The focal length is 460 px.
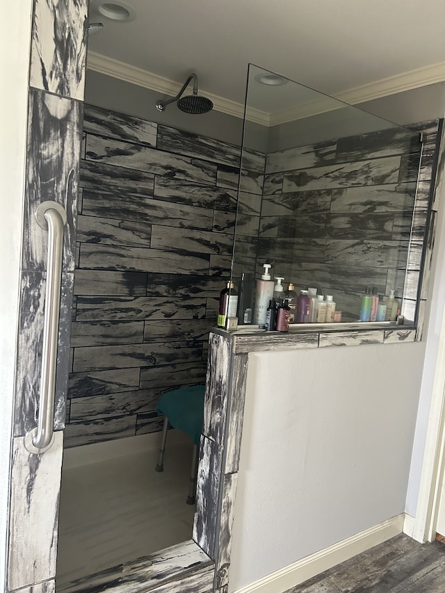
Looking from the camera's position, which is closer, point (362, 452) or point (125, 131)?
point (362, 452)

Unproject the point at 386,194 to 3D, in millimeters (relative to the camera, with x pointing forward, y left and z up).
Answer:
(2186, -770, 481)

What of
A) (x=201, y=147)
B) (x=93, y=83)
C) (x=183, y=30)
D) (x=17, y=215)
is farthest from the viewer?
(x=201, y=147)

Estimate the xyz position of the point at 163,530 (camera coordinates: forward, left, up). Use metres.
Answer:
(2.17, 0.28, -1.10)

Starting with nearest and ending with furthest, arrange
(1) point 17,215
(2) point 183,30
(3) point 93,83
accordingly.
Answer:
(1) point 17,215 < (2) point 183,30 < (3) point 93,83

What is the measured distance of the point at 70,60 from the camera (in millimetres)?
1128

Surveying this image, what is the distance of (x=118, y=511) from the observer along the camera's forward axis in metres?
2.30

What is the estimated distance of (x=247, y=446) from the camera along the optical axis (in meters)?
1.67

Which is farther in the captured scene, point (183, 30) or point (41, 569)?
point (183, 30)

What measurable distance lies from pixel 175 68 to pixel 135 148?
0.48 m

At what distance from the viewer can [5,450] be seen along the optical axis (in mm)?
1165

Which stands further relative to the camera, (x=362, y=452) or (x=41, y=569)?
(x=362, y=452)

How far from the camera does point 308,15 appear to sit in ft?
5.65

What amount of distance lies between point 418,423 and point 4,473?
1928 mm

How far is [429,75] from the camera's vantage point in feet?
6.85

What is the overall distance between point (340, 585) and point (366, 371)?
896mm

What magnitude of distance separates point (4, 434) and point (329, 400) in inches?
49.2

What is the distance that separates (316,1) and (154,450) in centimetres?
252

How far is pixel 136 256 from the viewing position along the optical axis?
2.70 metres

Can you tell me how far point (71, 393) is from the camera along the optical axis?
259cm

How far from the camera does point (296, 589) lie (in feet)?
6.25

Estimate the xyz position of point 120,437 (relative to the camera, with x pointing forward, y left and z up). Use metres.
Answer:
(2.81, 0.62, -0.85)

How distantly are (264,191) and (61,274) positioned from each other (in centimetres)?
86
